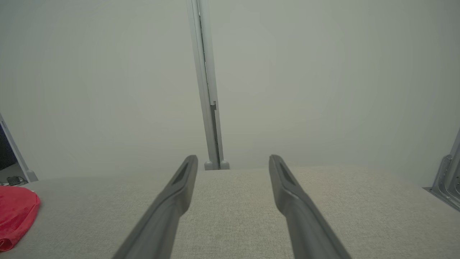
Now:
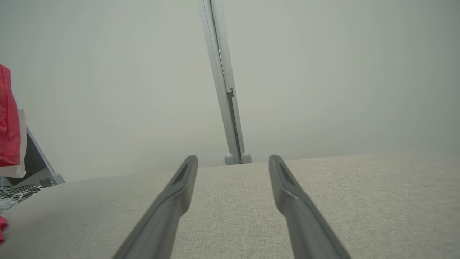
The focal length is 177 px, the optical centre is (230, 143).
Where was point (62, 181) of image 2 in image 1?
[35, 179]
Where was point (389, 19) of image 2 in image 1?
[349, 55]
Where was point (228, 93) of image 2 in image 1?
[211, 106]
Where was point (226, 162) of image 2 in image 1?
[206, 169]
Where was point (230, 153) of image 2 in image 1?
[209, 160]
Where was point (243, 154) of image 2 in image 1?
[222, 162]
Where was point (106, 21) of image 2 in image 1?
[100, 27]
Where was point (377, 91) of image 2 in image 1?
[338, 114]
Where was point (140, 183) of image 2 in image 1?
[124, 182]
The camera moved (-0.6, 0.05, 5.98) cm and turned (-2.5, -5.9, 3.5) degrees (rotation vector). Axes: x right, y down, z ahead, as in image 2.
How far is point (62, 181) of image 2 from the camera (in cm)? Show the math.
In image 1: (35, 179)
Lens distortion: too large to triangulate
Depth ≈ 93.1 cm
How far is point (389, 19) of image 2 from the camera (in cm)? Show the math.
In image 1: (349, 55)
Lens distortion: too large to triangulate
Depth ≈ 48.7 cm
